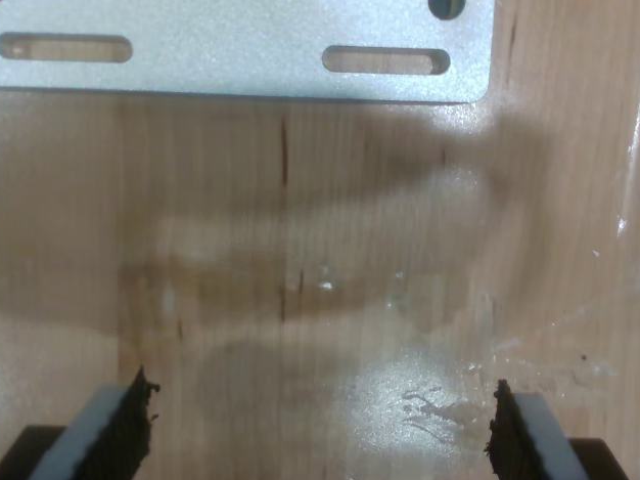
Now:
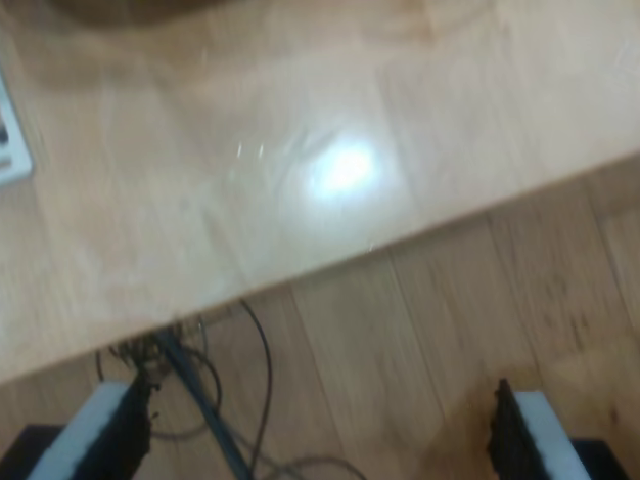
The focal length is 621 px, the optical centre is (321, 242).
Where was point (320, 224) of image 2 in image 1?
out of view
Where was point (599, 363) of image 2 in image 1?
out of view
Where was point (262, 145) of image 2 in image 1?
out of view
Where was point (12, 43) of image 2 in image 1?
out of view
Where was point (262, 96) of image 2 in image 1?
out of view
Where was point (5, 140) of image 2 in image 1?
out of view
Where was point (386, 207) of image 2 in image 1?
out of view
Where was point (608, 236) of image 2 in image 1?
out of view
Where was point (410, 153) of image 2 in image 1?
out of view
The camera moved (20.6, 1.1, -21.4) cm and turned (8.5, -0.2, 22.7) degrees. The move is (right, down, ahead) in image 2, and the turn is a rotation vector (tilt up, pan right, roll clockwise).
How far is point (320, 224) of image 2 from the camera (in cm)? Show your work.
In image 1: out of view, so can't triangulate
Depth: about 39.2 cm
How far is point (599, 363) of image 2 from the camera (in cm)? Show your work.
In image 1: out of view, so can't triangulate
Depth: about 118.6 cm
